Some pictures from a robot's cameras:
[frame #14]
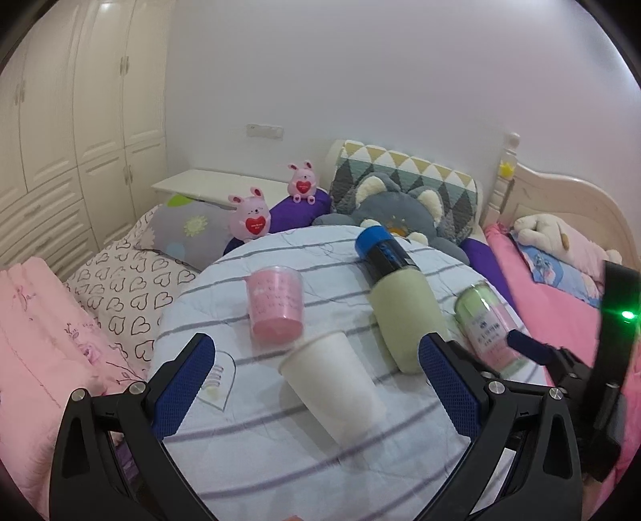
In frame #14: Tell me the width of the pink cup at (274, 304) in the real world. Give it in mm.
59 mm
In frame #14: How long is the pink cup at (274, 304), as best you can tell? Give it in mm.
87 mm
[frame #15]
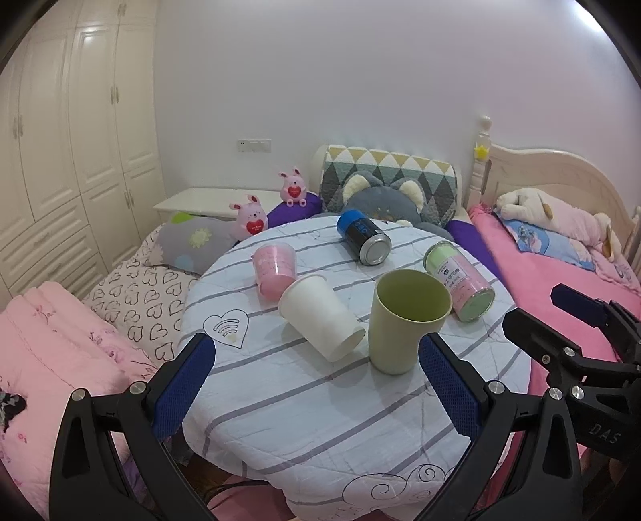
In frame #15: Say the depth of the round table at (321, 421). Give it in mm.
207 mm
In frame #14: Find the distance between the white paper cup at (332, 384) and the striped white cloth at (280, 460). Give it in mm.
86 mm
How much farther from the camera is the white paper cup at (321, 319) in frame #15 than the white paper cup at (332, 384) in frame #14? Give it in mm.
84 mm
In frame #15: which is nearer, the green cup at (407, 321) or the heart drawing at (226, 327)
the green cup
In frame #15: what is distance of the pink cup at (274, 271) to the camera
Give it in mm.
329 mm
